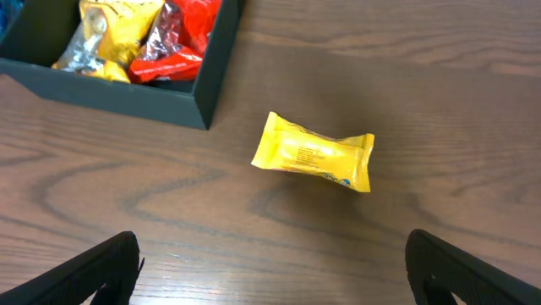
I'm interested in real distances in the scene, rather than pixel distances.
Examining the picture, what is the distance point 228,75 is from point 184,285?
0.243 meters

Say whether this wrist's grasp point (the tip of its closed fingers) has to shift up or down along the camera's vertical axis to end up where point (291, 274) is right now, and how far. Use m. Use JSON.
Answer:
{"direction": "down", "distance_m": 0.089}

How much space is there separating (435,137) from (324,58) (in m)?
0.173

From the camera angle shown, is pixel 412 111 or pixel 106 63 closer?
pixel 106 63

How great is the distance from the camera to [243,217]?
0.964 feet

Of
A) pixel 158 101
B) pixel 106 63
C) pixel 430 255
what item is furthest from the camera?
pixel 106 63

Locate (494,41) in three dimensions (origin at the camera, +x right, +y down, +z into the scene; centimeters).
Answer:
(32.5, -15.8, 39.0)

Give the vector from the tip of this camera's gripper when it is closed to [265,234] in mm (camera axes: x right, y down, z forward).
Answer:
(-3, 52, 194)

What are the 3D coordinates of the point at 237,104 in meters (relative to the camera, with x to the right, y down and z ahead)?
(-0.038, -0.057, 0.337)

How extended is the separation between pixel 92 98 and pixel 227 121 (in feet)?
0.482

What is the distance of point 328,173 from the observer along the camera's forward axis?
0.957 ft

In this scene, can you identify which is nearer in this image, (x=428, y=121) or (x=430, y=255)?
(x=430, y=255)

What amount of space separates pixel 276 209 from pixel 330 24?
269 millimetres

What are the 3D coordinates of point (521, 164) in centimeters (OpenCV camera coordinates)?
(30.8, 1.6, 33.0)

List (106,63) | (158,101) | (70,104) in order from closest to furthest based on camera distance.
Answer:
(158,101), (106,63), (70,104)

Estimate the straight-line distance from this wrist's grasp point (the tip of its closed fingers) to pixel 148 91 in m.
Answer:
0.209

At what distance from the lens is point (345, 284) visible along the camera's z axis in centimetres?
27.7

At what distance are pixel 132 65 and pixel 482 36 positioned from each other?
0.476 m

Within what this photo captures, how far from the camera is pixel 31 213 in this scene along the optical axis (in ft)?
0.929

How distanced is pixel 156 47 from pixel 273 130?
158mm

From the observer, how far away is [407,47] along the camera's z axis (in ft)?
1.242

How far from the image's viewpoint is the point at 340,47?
0.372m

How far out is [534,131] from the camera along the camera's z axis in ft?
1.134

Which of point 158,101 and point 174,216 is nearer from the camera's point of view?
point 158,101

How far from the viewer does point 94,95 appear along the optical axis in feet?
0.923

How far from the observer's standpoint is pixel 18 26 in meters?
0.270

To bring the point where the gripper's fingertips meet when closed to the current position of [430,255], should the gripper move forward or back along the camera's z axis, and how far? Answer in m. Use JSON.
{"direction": "back", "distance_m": 0.017}
